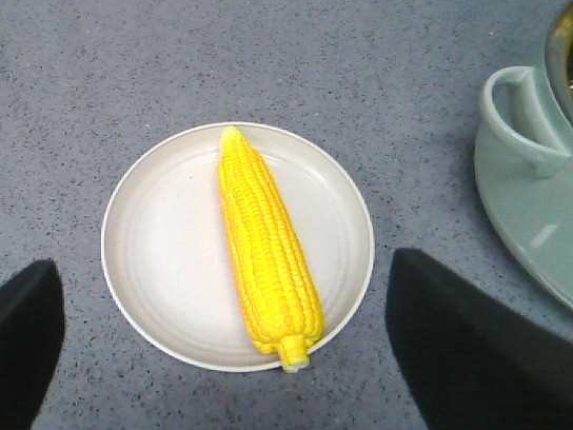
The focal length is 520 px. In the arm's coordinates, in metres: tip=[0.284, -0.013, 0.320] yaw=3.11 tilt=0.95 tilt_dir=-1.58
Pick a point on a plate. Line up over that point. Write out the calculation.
Plate: at (166, 269)
Where the gripper would land: (224, 422)
Error right in the image ≈ -0.041 m
Error up in the image ≈ 0.098 m
Image right, in the arm's axes = (cos(yaw), sin(yaw)) = (cos(3.11), sin(3.11)) = (-1.000, 0.032)
Image up, in the arm's axes = (-sin(yaw), cos(yaw)) = (-0.032, -1.000)
Move = error right × image right + error up × image up = -0.041 × (-1.000, 0.032) + 0.098 × (-0.032, -1.000) = (0.038, -0.099) m
Goal = tip + move = (0.284, -0.013) + (0.038, -0.099) = (0.322, -0.112) m
Length of the move = √(0.038² + (-0.099)²) = 0.106 m
Lined up before moving (within 0.02 m)? 0.106 ≥ 0.02, so no
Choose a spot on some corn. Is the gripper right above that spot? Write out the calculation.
Corn: at (279, 300)
Where the gripper would land: (224, 422)
Error right in the image ≈ 0.034 m
Error up in the image ≈ 0.059 m
Image right, in the arm's axes = (cos(yaw), sin(yaw)) = (cos(3.11), sin(3.11)) = (-1.000, 0.032)
Image up, in the arm's axes = (-sin(yaw), cos(yaw)) = (-0.032, -1.000)
Move = error right × image right + error up × image up = 0.034 × (-1.000, 0.032) + 0.059 × (-0.032, -1.000) = (-0.036, -0.058) m
Goal = tip + move = (0.284, -0.013) + (-0.036, -0.058) = (0.248, -0.071) m
Length of the move = √((-0.036)² + (-0.058)²) = 0.068 m
Lined up (within 0.02 m)? 0.068 ≥ 0.02, so no
